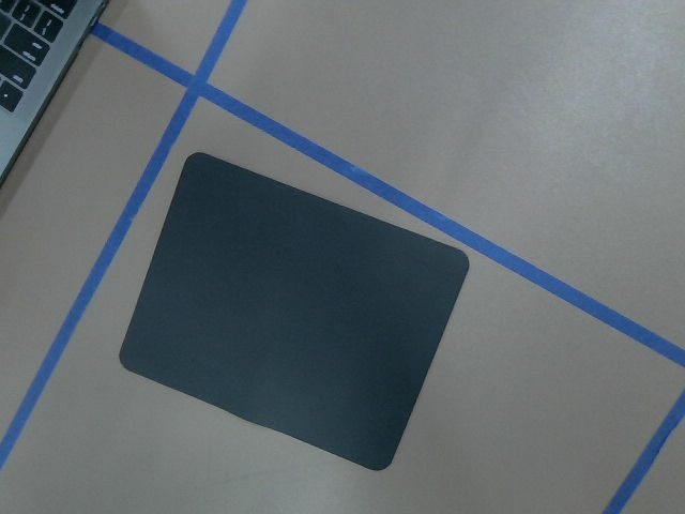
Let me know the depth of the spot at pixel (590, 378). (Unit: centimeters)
The depth is 33.1 centimeters.

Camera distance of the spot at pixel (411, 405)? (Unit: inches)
Approximately 13.5 inches.

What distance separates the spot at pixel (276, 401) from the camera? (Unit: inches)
Its depth is about 13.8 inches.

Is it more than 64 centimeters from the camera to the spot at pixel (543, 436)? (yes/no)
No

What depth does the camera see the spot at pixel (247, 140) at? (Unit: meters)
Roughly 0.341 meters from the viewpoint.

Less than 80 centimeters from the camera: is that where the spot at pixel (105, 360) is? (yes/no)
Yes

